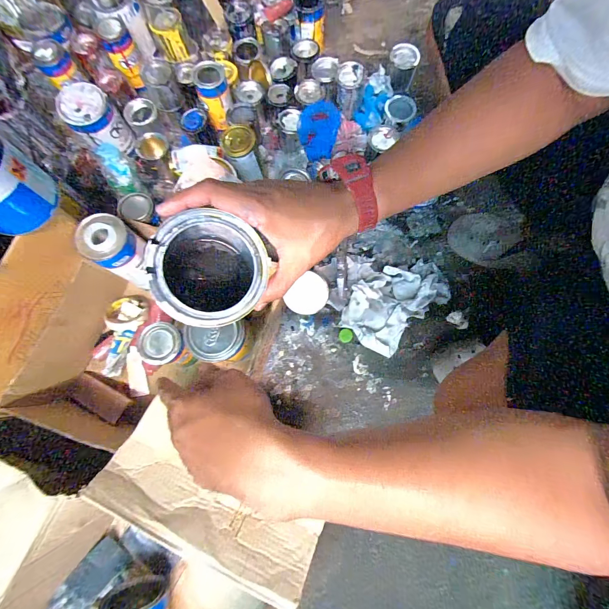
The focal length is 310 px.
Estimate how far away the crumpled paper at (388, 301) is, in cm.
65.9
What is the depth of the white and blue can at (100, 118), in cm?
70.1
